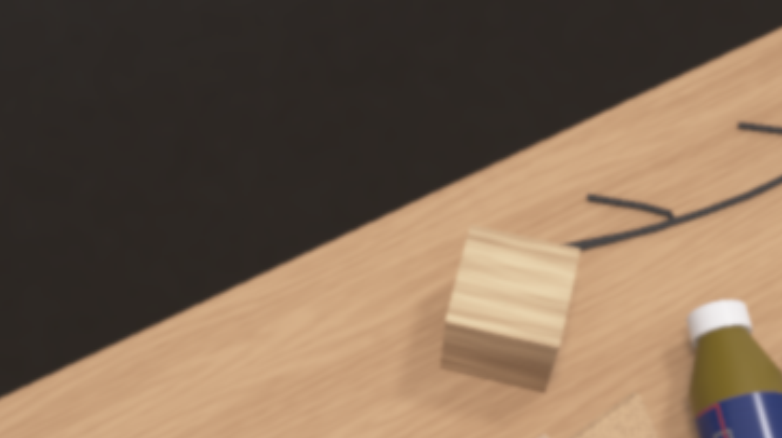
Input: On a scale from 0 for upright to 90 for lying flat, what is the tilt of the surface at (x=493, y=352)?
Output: 0°
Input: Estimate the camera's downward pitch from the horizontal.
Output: 59°
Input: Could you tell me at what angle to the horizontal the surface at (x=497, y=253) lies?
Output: 0°
